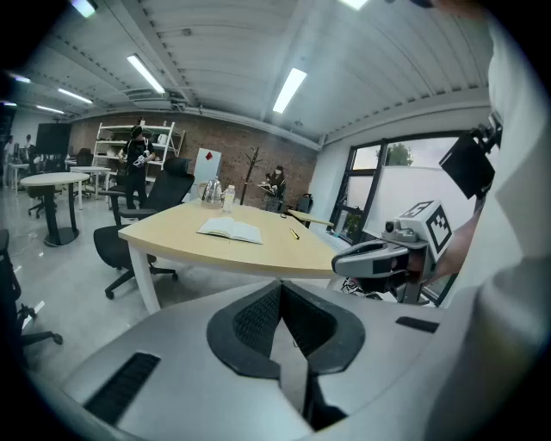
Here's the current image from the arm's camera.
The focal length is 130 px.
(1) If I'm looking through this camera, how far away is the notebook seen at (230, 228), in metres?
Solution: Roughly 0.591m.
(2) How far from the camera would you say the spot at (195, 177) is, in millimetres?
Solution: Roughly 2615mm.
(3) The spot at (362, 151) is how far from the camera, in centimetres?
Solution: Roughly 253.6cm.
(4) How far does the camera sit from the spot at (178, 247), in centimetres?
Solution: Roughly 34.8cm.
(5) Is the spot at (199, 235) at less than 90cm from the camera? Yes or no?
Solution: Yes.
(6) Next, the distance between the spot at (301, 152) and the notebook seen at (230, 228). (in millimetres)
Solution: Roughly 3785mm.
